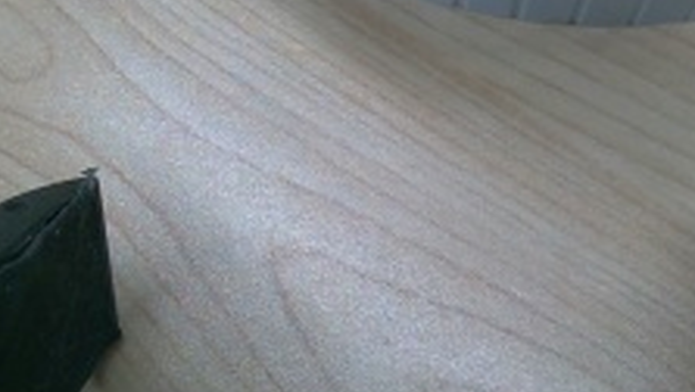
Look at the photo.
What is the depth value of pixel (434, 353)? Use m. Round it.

0.09 metres

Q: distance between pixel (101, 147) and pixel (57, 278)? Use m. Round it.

0.04 metres

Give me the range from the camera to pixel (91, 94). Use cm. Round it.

11 centimetres

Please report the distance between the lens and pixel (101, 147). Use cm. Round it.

11 centimetres

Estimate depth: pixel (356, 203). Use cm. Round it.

10 centimetres

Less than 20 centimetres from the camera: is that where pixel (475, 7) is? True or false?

true

